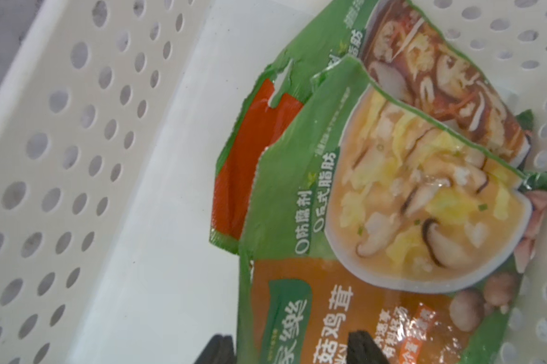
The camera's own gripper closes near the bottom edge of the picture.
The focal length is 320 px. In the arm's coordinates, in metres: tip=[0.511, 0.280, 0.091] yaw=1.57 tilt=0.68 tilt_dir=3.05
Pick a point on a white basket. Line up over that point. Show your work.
White basket: pixel (130, 300)
Going straight down, the gripper lands at: (290, 331)
Offset right in the picture ≈ -0.075 m
Offset up in the picture ≈ 0.003 m
Picture right, in the arm's axes = (cos(yaw), sin(yaw)) = (cos(1.57), sin(1.57)) = (0.001, 1.000)
Picture up, in the arm's axes = (-sin(yaw), cos(yaw)) = (-1.000, 0.001)
Move = offset right × picture right + offset up × picture up = -0.075 × (0.001, 1.000) + 0.003 × (-1.000, 0.001) = (-0.003, -0.075) m
Goal = tip + move = (0.511, 0.280) + (-0.003, -0.075) = (0.508, 0.205) m
Distance to move = √((-0.003)² + (-0.075)²) = 0.075 m
Lined up before moving (within 0.02 m)? 0.075 ≥ 0.02, so no
